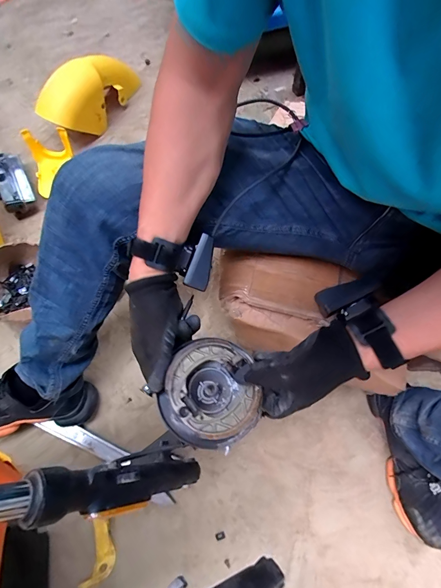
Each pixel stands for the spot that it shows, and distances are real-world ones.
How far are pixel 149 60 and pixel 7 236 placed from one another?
72.8 centimetres

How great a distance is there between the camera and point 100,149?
39.4cm

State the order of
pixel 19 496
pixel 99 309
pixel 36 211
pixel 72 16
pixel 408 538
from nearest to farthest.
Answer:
pixel 19 496, pixel 99 309, pixel 408 538, pixel 36 211, pixel 72 16

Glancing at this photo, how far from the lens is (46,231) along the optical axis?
0.439m

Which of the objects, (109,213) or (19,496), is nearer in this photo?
(19,496)

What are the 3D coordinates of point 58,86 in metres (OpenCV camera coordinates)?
(-0.410, -0.524, 0.787)

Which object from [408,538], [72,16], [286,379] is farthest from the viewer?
[72,16]

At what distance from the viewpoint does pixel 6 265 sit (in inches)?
28.70

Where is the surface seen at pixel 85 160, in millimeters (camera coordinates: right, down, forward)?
(-168, -166, 387)

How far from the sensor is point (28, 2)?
1210 millimetres

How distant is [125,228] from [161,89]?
0.172 m

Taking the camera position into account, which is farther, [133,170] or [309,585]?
[309,585]

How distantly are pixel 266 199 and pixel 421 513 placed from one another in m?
0.563

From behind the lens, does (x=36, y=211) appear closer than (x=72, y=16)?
Yes

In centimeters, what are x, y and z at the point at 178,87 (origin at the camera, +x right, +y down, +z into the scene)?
(-4.1, -20.1, 30.2)

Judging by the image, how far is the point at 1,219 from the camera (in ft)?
2.628

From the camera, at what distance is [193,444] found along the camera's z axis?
357mm

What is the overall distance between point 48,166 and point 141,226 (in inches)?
27.69

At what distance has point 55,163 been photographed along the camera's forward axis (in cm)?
88.0

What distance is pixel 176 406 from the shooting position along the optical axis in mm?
345

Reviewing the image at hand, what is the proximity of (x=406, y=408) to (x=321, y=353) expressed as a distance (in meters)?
0.292

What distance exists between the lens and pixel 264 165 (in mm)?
398

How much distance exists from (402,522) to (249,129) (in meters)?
0.698
